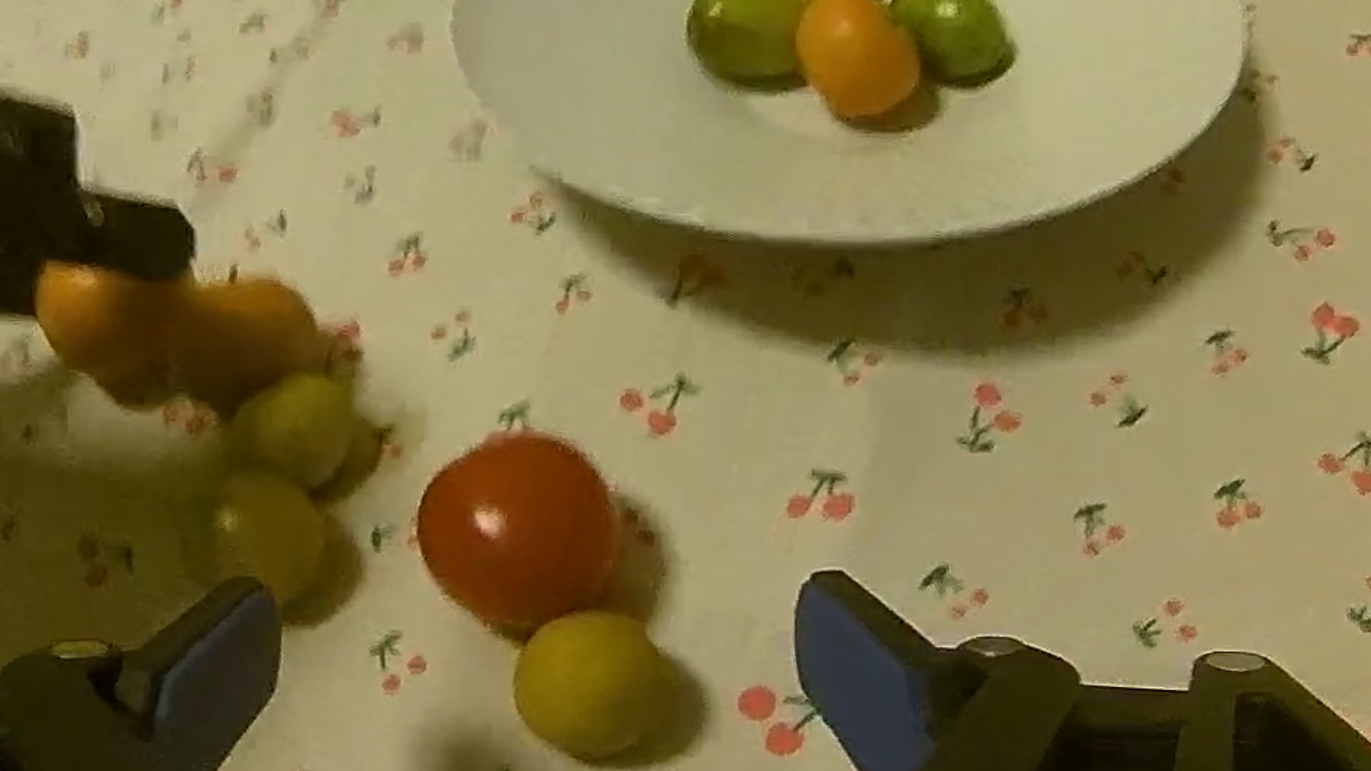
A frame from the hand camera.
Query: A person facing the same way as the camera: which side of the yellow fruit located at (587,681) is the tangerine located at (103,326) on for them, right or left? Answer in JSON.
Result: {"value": "left"}
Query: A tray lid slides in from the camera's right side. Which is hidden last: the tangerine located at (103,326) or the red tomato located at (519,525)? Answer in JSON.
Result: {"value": "the tangerine"}
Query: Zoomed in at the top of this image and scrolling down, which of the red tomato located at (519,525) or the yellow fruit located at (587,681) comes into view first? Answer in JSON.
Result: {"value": "the red tomato"}
